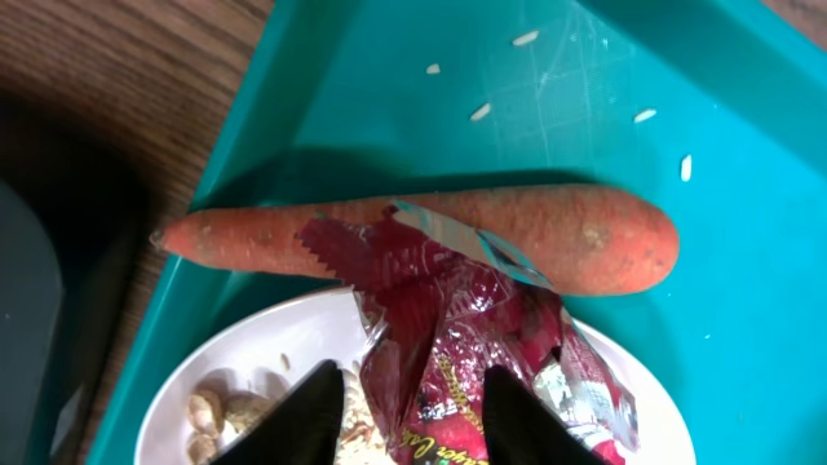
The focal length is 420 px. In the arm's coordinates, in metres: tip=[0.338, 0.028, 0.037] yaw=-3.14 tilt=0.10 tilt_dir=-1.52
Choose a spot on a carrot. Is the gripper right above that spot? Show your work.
Carrot: pixel (596, 237)
Where the gripper would land: (410, 382)
Gap right in the picture ≈ 0.043 m
Gap up in the picture ≈ 0.031 m
Picture right, in the arm's axes = (cos(yaw), sin(yaw)) = (cos(-3.14), sin(-3.14)) = (-1.000, -0.002)
Picture up, in the arm's axes = (-sin(yaw), cos(yaw)) = (0.002, -1.000)
Move = gap right × picture right + gap up × picture up = 0.043 × (-1.000, -0.002) + 0.031 × (0.002, -1.000) = (-0.043, -0.031) m
Target = tip + move = (0.338, 0.028) + (-0.043, -0.031) = (0.295, -0.003) m
Distance to move = √((-0.043)² + (-0.031)²) = 0.053 m
Lined up (within 0.02 m)? 0.053 ≥ 0.02, so no
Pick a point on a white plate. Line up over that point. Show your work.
White plate: pixel (308, 328)
Where the gripper would land: (410, 382)
Gap right in the picture ≈ -0.032 m
Gap up in the picture ≈ -0.007 m (measured parallel to the ground, though from here the point appears above the landing spot)
Picture right, in the arm's axes = (cos(yaw), sin(yaw)) = (cos(-3.14), sin(-3.14)) = (-1.000, -0.002)
Picture up, in the arm's axes = (-sin(yaw), cos(yaw)) = (0.002, -1.000)
Move = gap right × picture right + gap up × picture up = -0.032 × (-1.000, -0.002) + (-0.007) × (0.002, -1.000) = (0.032, 0.007) m
Target = tip + move = (0.338, 0.028) + (0.032, 0.007) = (0.370, 0.035) m
Distance to move = √(0.032² + 0.007²) = 0.033 m
Lined up to begin with (within 0.02 m)? 0.033 ≥ 0.02, so no
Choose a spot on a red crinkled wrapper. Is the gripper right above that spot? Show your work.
Red crinkled wrapper: pixel (463, 320)
Where the gripper would land: (410, 382)
Gap right in the picture ≈ 0.010 m
Gap up in the picture ≈ 0.020 m
Picture right, in the arm's axes = (cos(yaw), sin(yaw)) = (cos(-3.14), sin(-3.14)) = (-1.000, -0.002)
Picture up, in the arm's axes = (-sin(yaw), cos(yaw)) = (0.002, -1.000)
Move = gap right × picture right + gap up × picture up = 0.010 × (-1.000, -0.002) + 0.020 × (0.002, -1.000) = (-0.010, -0.020) m
Target = tip + move = (0.338, 0.028) + (-0.010, -0.020) = (0.328, 0.008) m
Distance to move = √((-0.010)² + (-0.020)²) = 0.022 m
Lined up (within 0.02 m)? 0.022 ≥ 0.02, so no
